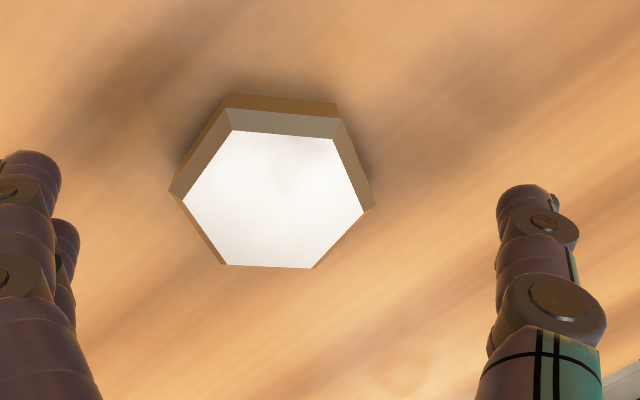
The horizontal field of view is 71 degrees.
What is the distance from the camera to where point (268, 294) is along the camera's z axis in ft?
0.471

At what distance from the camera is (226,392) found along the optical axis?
169mm

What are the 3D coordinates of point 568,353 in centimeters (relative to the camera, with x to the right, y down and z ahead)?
(3.1, 1.9, 5.7)

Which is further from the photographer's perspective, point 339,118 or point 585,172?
point 585,172

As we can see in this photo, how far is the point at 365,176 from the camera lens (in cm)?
11.9

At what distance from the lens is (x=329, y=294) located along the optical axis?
14.6cm

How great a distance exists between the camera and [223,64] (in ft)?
0.340

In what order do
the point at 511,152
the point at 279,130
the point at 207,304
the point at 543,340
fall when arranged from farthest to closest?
1. the point at 207,304
2. the point at 511,152
3. the point at 279,130
4. the point at 543,340

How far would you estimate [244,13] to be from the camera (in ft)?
0.322

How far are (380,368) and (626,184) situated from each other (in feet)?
0.336

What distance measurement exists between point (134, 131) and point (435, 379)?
0.142 metres

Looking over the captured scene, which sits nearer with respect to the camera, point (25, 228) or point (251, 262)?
point (25, 228)

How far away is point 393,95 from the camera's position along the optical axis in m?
0.111

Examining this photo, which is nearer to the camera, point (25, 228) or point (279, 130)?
point (25, 228)

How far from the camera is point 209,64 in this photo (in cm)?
10.3

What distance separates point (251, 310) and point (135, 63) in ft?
0.272

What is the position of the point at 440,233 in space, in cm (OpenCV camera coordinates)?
(3.7, 1.0, 13.6)

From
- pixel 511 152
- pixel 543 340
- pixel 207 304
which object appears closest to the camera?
pixel 543 340

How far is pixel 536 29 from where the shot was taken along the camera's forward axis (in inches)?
4.16

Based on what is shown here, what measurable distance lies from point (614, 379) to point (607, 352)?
6.257ft

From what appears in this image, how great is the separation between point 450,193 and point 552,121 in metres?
0.032

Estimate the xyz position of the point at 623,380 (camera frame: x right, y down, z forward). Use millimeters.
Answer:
(1143, 680, 1695)

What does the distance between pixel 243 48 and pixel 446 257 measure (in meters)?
0.087
